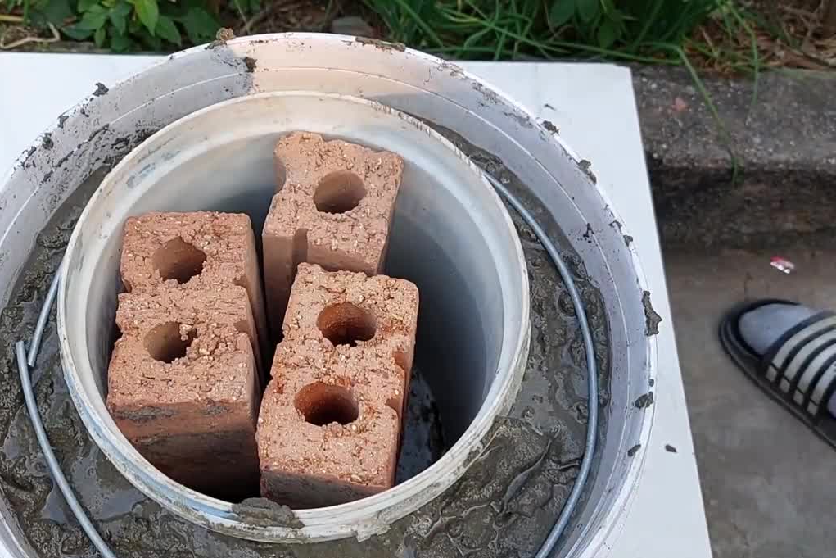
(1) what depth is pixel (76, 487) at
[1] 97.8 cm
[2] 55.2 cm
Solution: [2] 55.2 cm
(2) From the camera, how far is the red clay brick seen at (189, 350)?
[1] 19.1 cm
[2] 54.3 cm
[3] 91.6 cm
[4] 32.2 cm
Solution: [2] 54.3 cm
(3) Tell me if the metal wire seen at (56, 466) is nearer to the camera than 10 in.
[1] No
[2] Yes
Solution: [1] No
